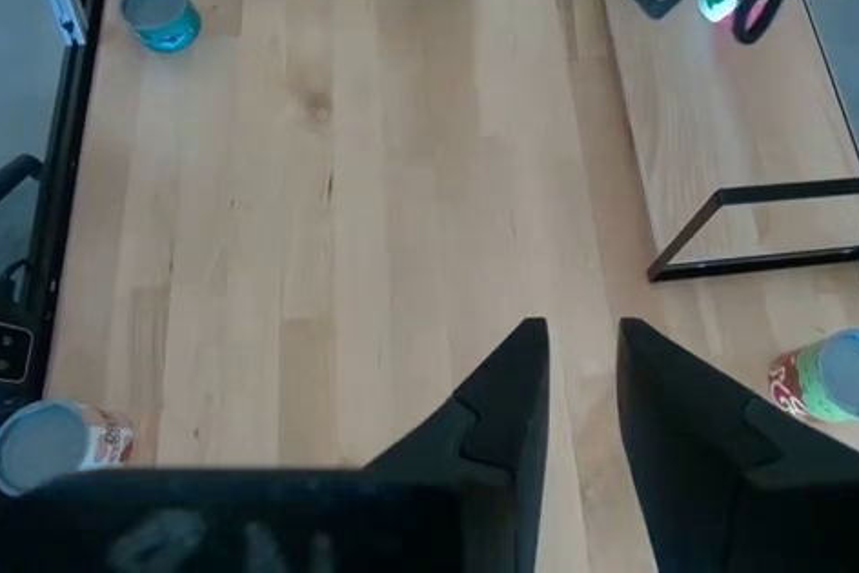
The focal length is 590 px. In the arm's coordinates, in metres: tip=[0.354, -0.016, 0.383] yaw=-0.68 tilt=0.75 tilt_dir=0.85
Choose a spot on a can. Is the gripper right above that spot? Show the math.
Can: at (839, 379)
Going straight down, the gripper lands at: (513, 448)
Offset right in the picture ≈ 0.234 m
Offset up in the picture ≈ 0.044 m
Picture right, in the arm's axes = (cos(yaw), sin(yaw)) = (cos(-0.68), sin(-0.68)) = (0.778, -0.629)
Picture up, in the arm's axes = (-sin(yaw), cos(yaw)) = (0.629, 0.778)
Move = offset right × picture right + offset up × picture up = 0.234 × (0.778, -0.629) + 0.044 × (0.629, 0.778) = (0.210, -0.113) m
Goal = tip + move = (0.354, -0.016) + (0.210, -0.113) = (0.564, -0.129) m
Distance to move = √(0.210² + (-0.113)²) = 0.238 m
Lined up (within 0.02 m)? 0.238 ≥ 0.02, so no
